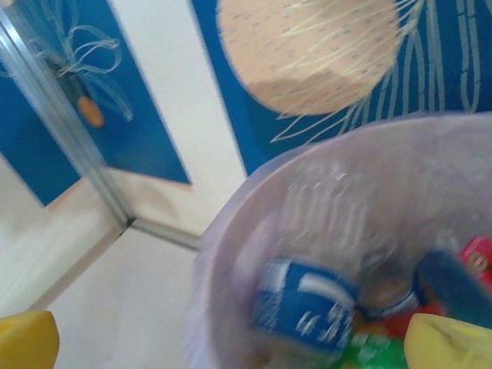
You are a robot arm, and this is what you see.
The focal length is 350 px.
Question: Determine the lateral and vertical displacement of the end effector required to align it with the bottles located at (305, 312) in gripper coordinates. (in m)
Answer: Right: 0.043 m and down: 0.076 m.

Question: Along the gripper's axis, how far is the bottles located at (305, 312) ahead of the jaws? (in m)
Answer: 0.086 m.

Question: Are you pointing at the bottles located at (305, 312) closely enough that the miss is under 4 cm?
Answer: No.

